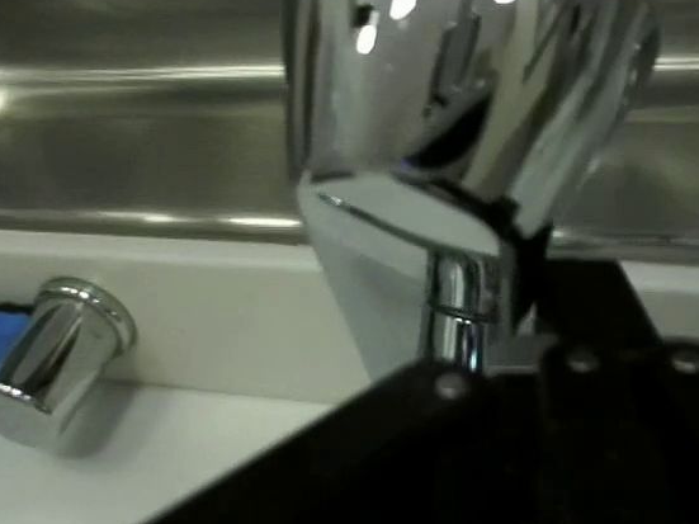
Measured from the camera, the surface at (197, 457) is 468 millimetres away.
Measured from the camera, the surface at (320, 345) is 438 millimetres away.
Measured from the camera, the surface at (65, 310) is 456 millimetres away.
